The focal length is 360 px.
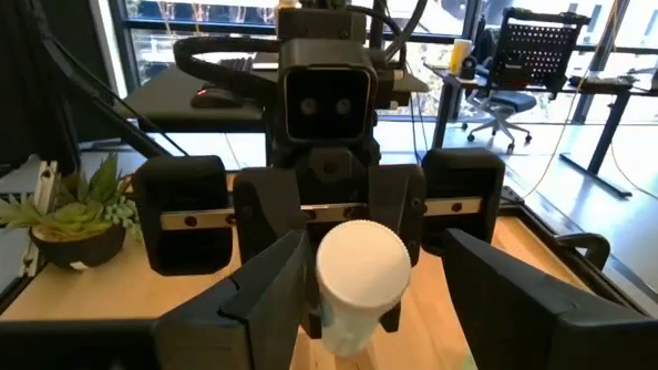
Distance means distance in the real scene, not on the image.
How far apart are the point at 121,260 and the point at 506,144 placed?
11.167 ft

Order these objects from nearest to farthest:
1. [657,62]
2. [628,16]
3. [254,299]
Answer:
[254,299], [628,16], [657,62]

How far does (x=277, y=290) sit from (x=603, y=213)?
2.874 metres

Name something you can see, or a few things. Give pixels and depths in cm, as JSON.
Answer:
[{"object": "cap", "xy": [363, 265], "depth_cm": 10.1}]

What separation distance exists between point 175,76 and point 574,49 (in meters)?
2.109

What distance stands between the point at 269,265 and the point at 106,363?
44 mm

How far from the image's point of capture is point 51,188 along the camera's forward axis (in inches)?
19.03

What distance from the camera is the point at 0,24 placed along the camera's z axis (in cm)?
42.0

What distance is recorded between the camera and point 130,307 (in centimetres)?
42.2

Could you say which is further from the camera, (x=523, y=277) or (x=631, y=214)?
(x=631, y=214)

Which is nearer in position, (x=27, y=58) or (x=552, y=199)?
(x=27, y=58)

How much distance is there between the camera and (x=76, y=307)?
41.9 cm

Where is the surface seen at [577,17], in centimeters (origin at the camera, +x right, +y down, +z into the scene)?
(135.5, -91.6, 186.6)

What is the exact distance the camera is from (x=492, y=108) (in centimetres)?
330.4

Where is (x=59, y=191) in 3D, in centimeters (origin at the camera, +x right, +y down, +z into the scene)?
(-35.2, 0.8, 48.2)

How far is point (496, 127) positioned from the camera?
336.7 centimetres

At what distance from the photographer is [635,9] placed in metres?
3.234

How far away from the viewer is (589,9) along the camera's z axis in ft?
10.539
